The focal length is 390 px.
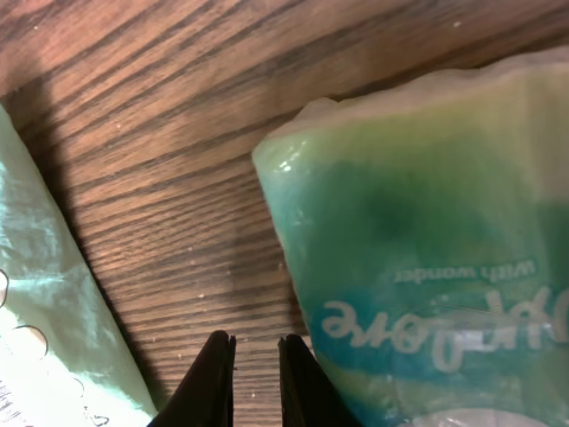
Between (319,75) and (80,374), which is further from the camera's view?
(80,374)

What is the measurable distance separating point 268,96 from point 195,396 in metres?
0.059

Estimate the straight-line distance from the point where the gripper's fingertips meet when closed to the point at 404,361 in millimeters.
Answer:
43

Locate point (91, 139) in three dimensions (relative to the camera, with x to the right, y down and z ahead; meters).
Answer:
(-0.051, -0.020, 0.099)

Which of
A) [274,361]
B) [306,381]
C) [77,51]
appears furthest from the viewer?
[274,361]

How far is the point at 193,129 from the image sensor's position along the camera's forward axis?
89mm

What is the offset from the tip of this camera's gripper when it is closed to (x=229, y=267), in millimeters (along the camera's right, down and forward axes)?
(-10, -20, 7)

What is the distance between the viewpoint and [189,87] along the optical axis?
0.280 ft

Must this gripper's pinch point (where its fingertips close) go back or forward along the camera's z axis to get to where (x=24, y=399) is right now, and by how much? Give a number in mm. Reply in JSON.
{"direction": "forward", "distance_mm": 27}

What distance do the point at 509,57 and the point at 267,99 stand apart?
0.146ft

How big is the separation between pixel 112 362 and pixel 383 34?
0.115 metres

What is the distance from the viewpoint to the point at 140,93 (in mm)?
90

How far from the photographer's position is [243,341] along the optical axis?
11.1 cm

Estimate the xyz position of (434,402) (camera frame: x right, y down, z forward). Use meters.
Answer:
(0.024, 0.030, 0.062)

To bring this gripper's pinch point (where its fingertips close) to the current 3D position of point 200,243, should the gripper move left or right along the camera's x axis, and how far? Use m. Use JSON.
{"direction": "left", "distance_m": 0.018}

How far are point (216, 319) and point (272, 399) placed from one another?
0.102ft

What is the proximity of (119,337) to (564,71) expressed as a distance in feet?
0.422

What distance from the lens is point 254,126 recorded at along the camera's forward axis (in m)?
0.085

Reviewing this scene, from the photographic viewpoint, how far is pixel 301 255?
63 millimetres

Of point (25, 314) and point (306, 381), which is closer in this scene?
point (306, 381)

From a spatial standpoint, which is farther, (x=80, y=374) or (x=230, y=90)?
(x=80, y=374)

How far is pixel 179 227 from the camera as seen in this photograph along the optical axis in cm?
10.2

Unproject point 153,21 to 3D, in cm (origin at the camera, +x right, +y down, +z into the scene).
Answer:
(-2.9, -4.2, 8.2)

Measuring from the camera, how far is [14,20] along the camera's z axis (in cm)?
9.2

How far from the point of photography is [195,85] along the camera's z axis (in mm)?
85

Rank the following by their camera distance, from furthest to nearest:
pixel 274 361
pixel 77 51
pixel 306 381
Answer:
pixel 274 361 → pixel 77 51 → pixel 306 381
